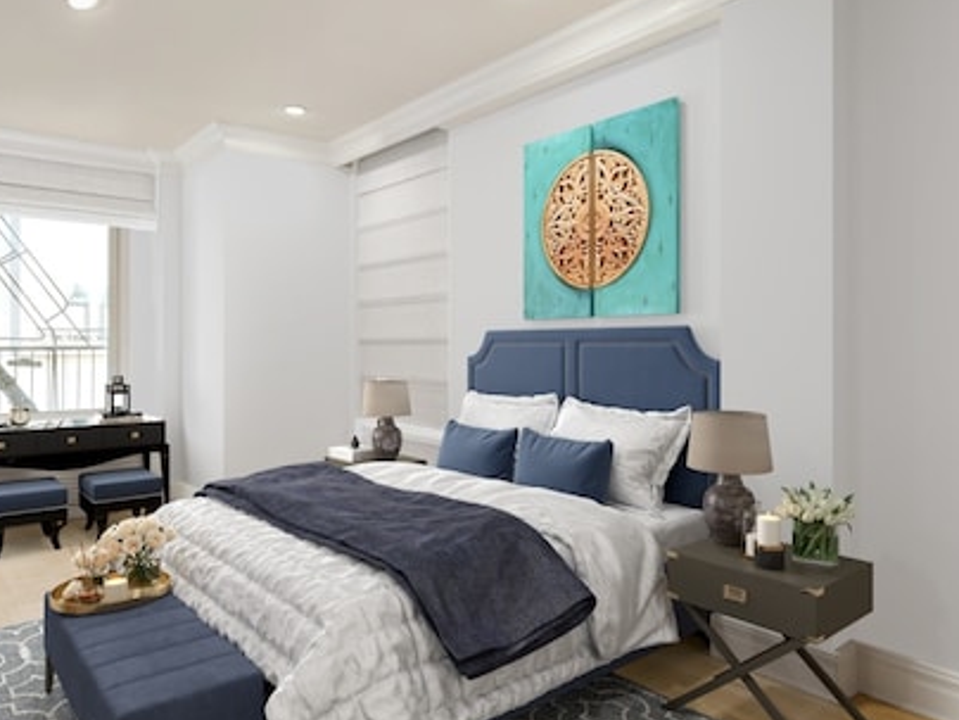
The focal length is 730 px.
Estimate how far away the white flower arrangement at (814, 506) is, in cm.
242.6
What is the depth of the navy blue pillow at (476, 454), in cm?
367.2
